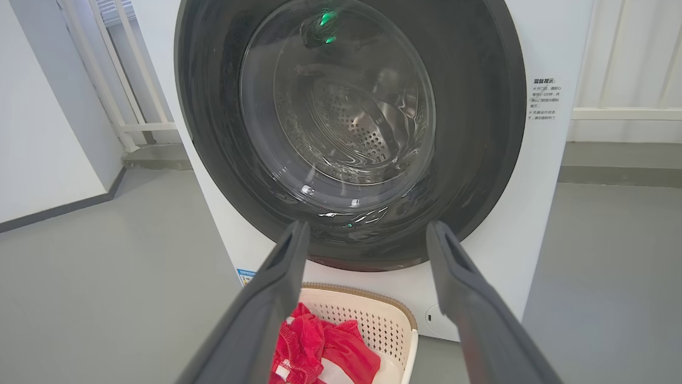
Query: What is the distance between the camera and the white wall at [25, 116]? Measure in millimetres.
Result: 1191 mm.
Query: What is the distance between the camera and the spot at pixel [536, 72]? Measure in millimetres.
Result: 294 mm.
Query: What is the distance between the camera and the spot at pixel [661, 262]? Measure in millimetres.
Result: 636 mm.
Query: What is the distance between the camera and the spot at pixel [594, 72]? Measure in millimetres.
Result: 901 mm.
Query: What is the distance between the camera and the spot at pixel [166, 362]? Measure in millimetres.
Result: 617 mm.
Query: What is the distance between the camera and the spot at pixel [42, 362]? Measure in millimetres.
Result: 649 mm.
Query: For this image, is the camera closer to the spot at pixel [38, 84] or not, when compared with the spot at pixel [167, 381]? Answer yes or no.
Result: No.
